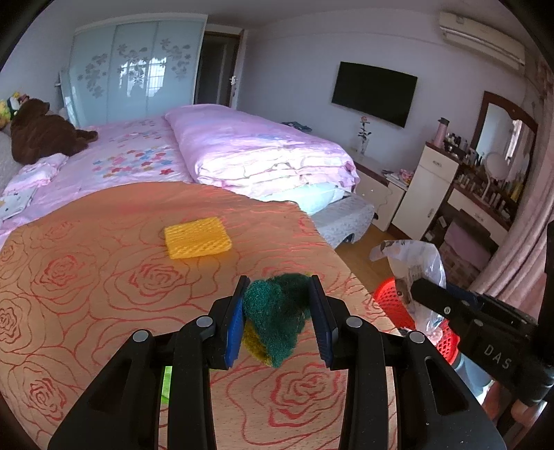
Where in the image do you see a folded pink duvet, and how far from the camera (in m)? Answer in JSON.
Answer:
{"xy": [256, 152], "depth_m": 0.733}

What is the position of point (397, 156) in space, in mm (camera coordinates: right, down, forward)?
(1104, -684, 1659)

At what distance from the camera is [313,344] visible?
0.618 ft

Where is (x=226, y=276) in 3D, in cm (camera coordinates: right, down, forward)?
(-5.8, 5.2, 23.7)

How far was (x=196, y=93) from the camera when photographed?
2.872m

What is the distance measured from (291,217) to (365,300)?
0.186 metres

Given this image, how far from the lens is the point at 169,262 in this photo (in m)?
0.232

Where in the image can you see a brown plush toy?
(38,136)

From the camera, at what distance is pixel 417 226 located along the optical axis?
1339 millimetres

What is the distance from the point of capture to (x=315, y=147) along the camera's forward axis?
35.86 inches

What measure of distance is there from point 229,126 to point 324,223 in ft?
2.201

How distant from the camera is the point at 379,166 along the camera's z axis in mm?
1710

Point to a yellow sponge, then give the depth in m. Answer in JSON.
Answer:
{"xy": [197, 237], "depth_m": 0.252}

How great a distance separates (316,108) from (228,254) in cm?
257.3

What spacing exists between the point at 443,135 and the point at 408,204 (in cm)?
59.7

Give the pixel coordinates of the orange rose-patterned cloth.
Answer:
(87,276)

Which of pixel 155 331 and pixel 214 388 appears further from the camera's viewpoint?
pixel 155 331

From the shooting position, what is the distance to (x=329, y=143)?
3.342ft

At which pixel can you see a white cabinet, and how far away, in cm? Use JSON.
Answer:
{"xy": [429, 186], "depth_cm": 118.1}

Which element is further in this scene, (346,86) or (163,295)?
(346,86)

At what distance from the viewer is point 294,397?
0.141 m

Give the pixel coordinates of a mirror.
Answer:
[498, 148]

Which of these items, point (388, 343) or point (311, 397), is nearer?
point (388, 343)
